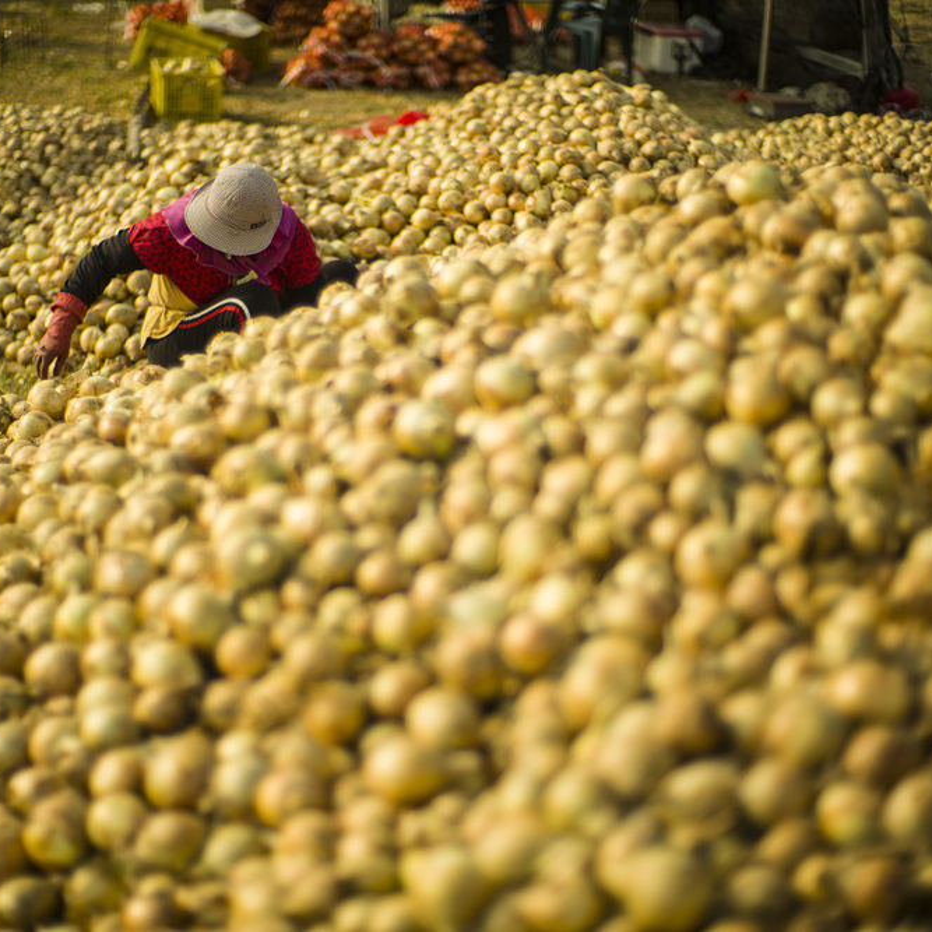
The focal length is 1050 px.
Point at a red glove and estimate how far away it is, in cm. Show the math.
Location: (59, 336)
Opposite edges: (44, 377), (73, 295)
Apparent size = √((73 − 44)² + (377 − 295)²) = 87 px
Real size ≈ 25.9 cm
Depth = focal length × real size ÷ apparent size = 1050 × 25.9 ÷ 87 = 312.6 cm
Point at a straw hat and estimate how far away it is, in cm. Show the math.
Location: (236, 210)
Opposite edges: (197, 236), (277, 183)
Apparent size = √((277 − 197)² + (236 − 183)²) = 96 px
Real size ≈ 27.8 cm
Depth = focal length × real size ÷ apparent size = 1050 × 27.8 ÷ 96 = 304.1 cm
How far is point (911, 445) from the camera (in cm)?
160.9
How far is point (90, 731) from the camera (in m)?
1.63
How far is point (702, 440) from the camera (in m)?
1.64
